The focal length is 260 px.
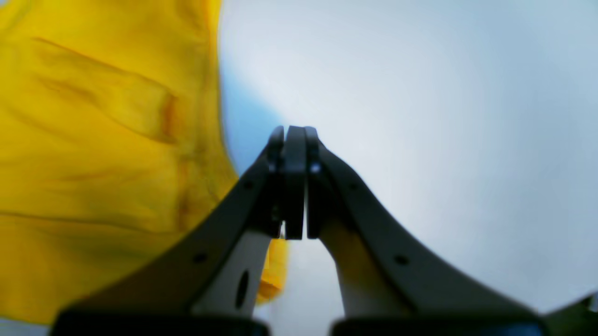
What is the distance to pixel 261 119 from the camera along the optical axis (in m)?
0.19

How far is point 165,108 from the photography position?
179 millimetres

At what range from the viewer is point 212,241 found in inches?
2.48

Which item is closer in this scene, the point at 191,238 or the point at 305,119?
the point at 191,238

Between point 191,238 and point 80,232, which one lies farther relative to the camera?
point 80,232

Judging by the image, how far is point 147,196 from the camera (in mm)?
183

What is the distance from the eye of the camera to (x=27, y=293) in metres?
0.17

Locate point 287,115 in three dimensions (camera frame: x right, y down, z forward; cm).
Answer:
(-0.9, -3.9, 18.9)

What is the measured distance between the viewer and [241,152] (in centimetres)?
18.9

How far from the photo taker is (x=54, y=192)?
0.550 feet

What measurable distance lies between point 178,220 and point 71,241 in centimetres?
7.1

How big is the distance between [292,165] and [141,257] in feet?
0.51

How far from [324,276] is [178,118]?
16.3 cm

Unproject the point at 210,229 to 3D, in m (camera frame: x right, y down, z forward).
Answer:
(-0.023, 0.016, 0.067)

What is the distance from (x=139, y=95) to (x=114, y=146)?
1.59 inches

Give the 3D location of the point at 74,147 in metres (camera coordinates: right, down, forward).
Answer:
(-0.156, -0.015, 0.176)

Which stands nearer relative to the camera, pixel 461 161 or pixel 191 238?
pixel 191 238

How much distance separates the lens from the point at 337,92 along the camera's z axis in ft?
0.62

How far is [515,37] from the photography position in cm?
19.7

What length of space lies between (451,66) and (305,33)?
11.4 cm

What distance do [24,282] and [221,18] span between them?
8.98 inches
